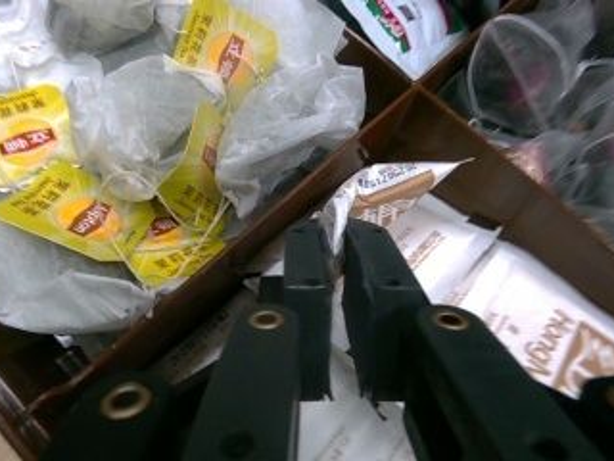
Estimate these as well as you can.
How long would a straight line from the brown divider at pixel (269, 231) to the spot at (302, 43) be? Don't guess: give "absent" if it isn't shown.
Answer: 59 millimeters
